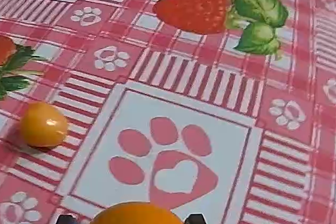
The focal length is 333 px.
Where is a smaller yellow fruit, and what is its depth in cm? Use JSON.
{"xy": [43, 124], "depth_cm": 14.1}
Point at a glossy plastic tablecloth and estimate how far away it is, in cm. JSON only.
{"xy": [299, 74], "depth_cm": 16.7}
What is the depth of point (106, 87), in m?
0.168
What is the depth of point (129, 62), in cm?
17.6
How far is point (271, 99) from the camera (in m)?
0.159
